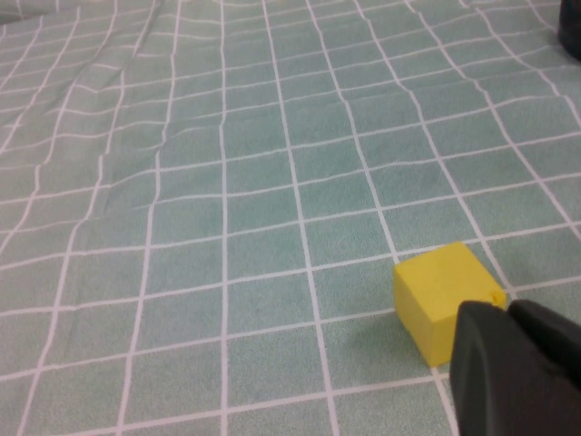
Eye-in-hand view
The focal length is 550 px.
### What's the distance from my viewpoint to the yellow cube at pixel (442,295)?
229 mm.

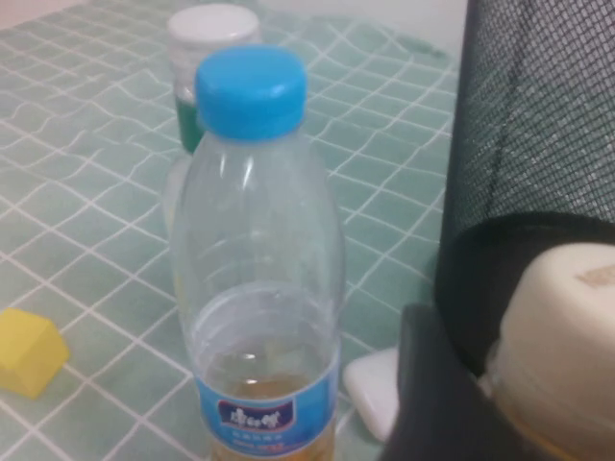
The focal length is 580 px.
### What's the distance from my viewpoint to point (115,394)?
381 mm.

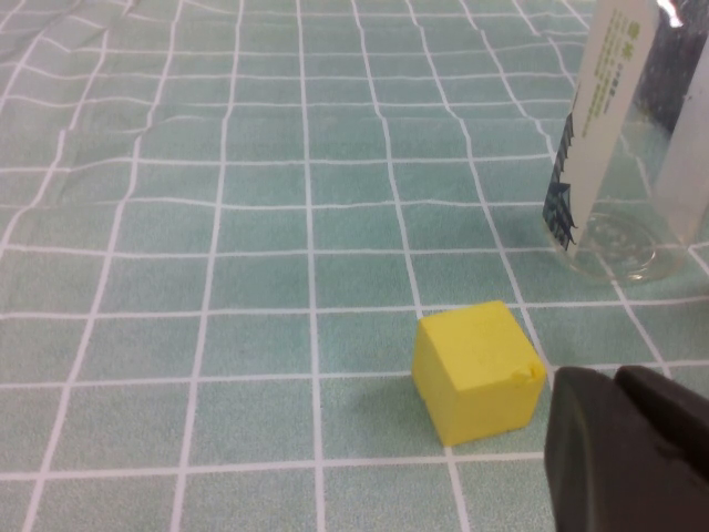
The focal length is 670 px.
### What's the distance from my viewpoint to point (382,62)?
492 mm.

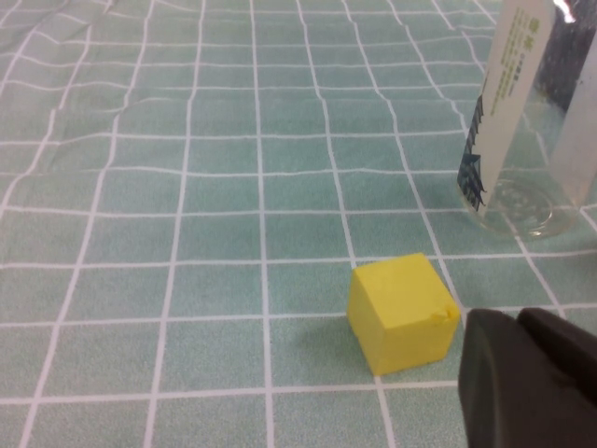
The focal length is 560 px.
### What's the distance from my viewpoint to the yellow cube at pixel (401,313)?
227 mm.

